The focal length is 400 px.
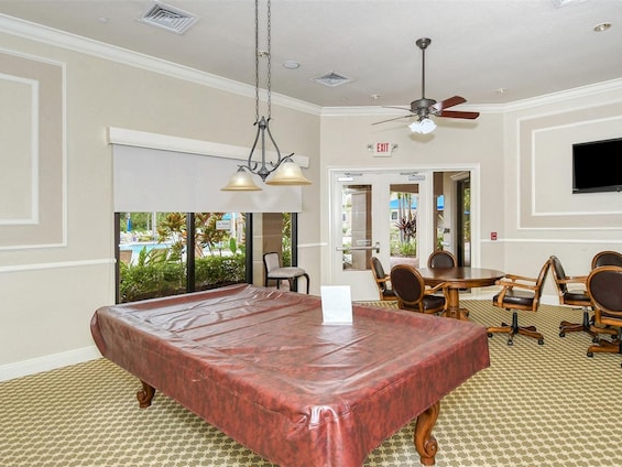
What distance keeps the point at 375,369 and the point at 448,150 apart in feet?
17.7

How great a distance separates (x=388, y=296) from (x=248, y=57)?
3178 millimetres

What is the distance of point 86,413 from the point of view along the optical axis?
2.92 metres

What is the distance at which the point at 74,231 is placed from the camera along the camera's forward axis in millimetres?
3966

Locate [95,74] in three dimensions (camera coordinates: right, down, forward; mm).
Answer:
(-2155, -1592, 4087)

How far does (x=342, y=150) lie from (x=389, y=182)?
0.90 m

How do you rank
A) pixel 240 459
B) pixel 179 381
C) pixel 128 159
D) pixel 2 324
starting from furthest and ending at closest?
pixel 128 159, pixel 2 324, pixel 240 459, pixel 179 381

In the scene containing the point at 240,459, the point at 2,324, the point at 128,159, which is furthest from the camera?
the point at 128,159

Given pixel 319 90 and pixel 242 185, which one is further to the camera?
pixel 319 90

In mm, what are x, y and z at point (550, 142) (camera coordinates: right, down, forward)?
(3550, -1343, 5822)

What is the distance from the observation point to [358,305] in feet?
8.81

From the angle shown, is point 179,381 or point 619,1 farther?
point 619,1

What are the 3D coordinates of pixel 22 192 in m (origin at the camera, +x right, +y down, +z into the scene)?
(-2.57, -0.37, 3.66)

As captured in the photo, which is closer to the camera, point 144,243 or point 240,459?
point 240,459

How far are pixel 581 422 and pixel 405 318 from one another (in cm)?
147

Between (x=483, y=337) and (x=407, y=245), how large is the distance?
4.54 m

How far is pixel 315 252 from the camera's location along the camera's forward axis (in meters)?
6.33

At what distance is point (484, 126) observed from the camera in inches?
245

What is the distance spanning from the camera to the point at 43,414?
115 inches

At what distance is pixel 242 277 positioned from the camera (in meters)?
5.56

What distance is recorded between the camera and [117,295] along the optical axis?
431 centimetres

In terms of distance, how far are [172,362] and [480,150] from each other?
5.82 m

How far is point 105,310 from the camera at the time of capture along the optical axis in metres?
2.62
